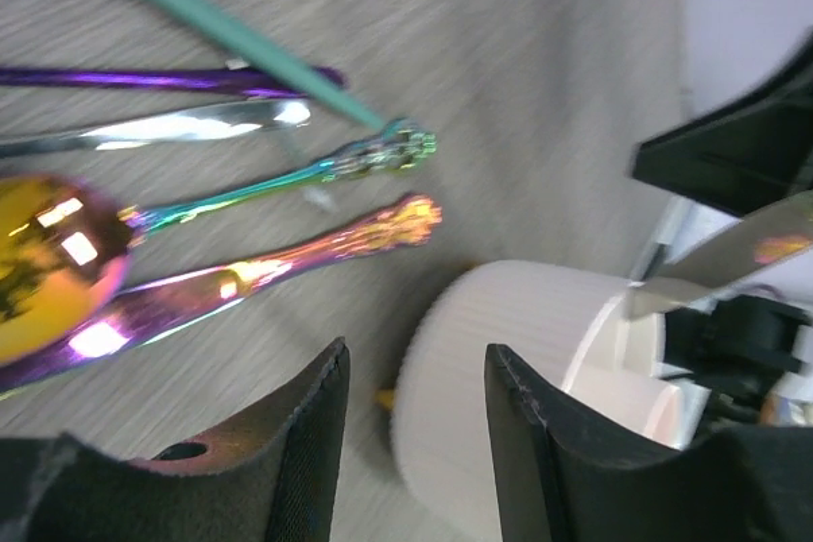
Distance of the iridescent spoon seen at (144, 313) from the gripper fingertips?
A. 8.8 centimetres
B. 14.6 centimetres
A.
